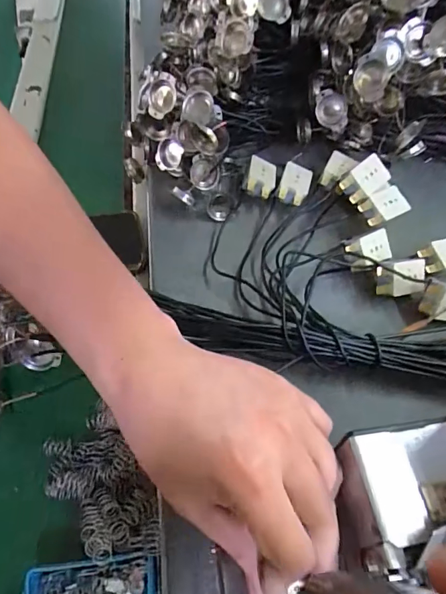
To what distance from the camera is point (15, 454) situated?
30.2 cm

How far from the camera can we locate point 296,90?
479mm

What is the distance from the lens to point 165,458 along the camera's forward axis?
0.20 metres

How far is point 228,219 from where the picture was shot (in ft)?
1.35

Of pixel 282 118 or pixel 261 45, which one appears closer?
pixel 261 45

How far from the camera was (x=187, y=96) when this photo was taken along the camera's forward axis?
394mm

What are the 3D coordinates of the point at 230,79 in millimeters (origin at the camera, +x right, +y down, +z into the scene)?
(7, -208, 416)

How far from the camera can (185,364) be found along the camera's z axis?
0.22m

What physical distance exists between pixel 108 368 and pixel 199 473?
0.07 metres

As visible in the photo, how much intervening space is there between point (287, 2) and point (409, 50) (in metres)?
0.13

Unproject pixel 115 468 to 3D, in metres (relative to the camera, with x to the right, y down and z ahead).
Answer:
(-0.071, 0.113, 0.285)

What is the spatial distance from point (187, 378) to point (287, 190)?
0.26 metres

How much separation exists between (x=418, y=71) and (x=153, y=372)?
386mm

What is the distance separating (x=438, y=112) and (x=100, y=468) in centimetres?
50.3

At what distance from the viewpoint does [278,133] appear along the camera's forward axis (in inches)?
19.08

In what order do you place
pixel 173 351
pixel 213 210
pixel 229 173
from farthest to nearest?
pixel 229 173 > pixel 213 210 > pixel 173 351

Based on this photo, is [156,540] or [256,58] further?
[256,58]

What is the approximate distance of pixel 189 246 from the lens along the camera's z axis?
0.39m

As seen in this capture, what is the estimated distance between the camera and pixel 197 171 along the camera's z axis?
0.42 meters

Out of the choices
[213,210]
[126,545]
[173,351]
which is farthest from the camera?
[213,210]

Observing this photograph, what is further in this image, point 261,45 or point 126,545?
point 261,45

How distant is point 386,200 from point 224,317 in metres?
0.20

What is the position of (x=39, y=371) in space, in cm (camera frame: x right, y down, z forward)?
(-14.3, 5.8, 33.6)
